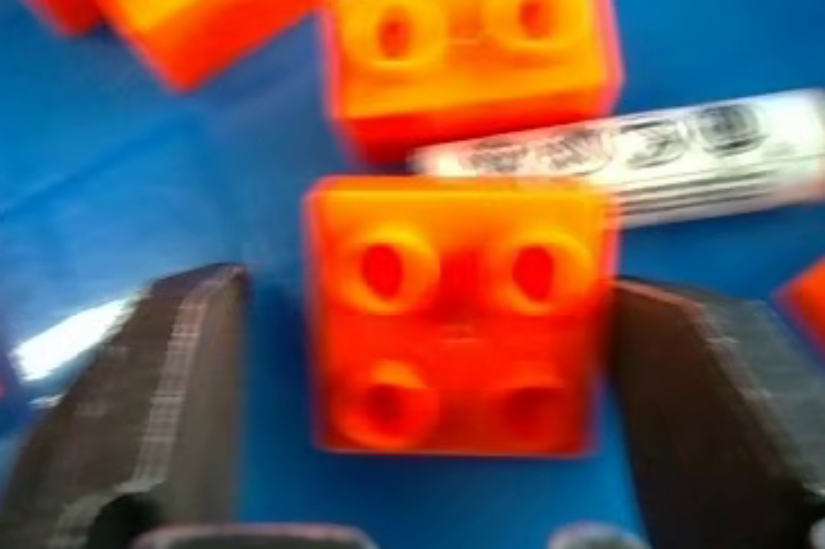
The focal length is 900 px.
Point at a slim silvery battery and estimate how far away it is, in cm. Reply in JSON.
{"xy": [640, 155], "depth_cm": 10.2}
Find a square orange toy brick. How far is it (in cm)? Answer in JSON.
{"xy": [461, 314], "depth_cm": 9.6}
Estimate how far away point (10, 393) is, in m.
0.113
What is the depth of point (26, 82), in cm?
12.1
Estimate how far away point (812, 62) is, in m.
0.109
